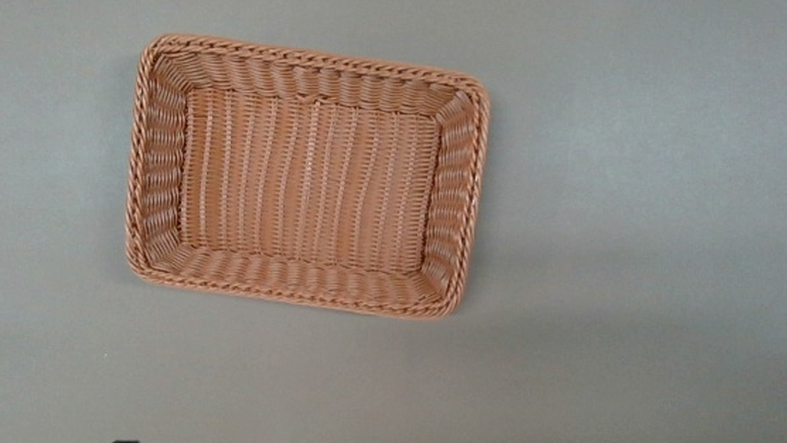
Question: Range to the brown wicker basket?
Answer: roughly 0.599 metres

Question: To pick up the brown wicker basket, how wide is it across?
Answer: roughly 0.245 metres

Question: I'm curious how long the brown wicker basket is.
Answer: roughly 0.345 metres

